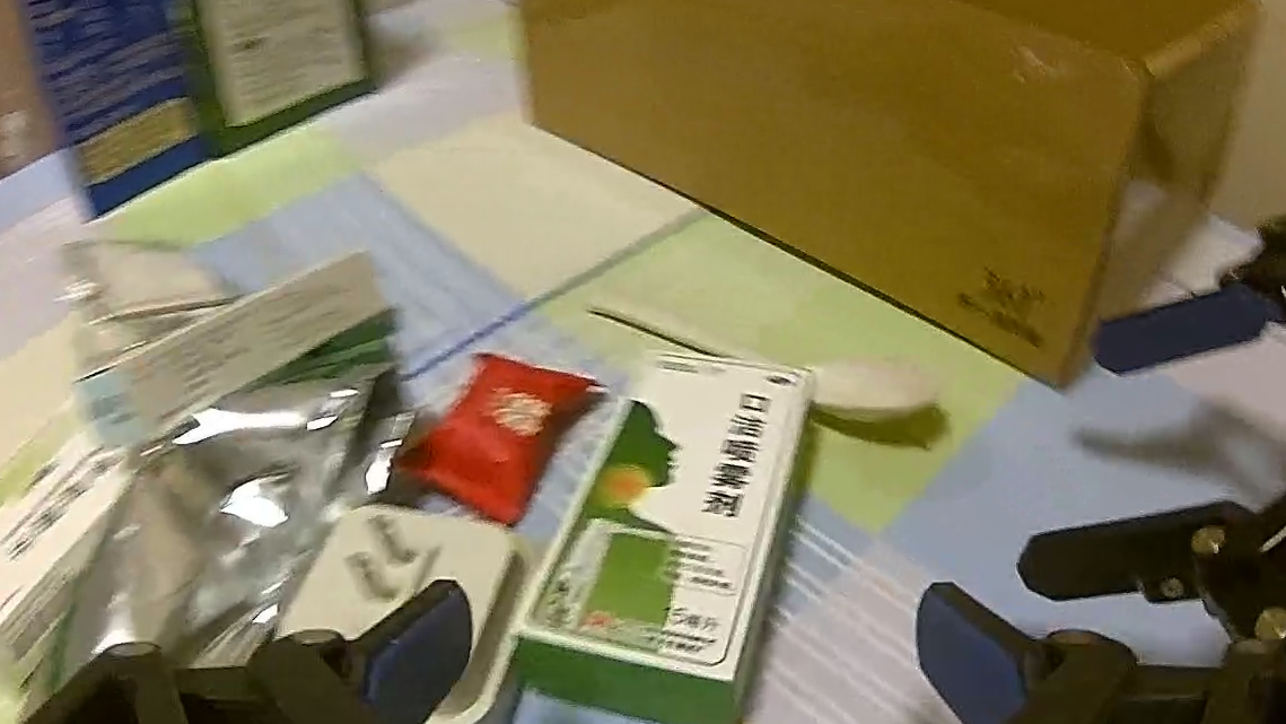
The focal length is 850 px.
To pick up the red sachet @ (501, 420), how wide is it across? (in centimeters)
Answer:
3.8 centimeters
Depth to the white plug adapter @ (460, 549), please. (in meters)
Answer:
Roughly 0.215 meters from the viewpoint.
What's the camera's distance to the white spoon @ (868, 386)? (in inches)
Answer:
Roughly 10.9 inches from the viewpoint.
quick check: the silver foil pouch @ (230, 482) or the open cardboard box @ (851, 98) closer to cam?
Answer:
The silver foil pouch is nearer.
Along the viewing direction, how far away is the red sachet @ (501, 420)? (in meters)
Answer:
It's about 0.266 meters away.
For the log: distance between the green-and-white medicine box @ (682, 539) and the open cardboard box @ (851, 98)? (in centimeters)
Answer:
That's roughly 17.9 centimeters.
